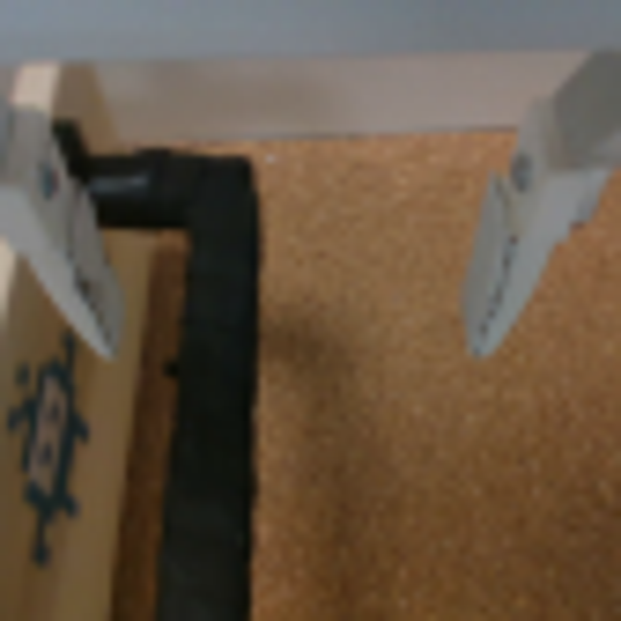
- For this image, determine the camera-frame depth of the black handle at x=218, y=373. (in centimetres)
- It's 26.0 centimetres away.
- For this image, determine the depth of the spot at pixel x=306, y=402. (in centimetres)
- It's 42.6 centimetres away.
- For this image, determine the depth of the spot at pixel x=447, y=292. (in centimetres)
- It's 45.7 centimetres away.
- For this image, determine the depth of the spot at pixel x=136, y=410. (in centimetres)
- It's 42.7 centimetres away.
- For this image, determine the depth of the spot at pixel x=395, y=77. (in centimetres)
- It's 48.8 centimetres away.
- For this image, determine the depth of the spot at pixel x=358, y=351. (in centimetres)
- It's 44.1 centimetres away.
